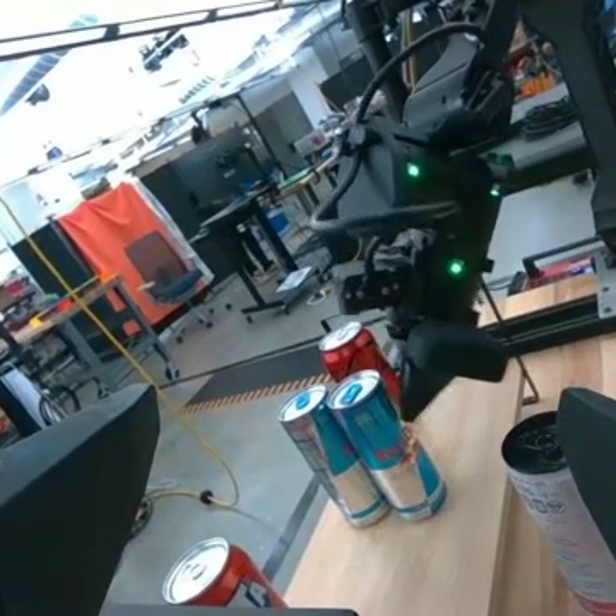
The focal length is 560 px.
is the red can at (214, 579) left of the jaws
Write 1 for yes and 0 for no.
1

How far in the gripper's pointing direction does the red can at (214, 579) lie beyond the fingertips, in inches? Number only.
7.5

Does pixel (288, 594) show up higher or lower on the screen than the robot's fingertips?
lower

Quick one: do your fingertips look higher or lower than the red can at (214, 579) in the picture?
higher

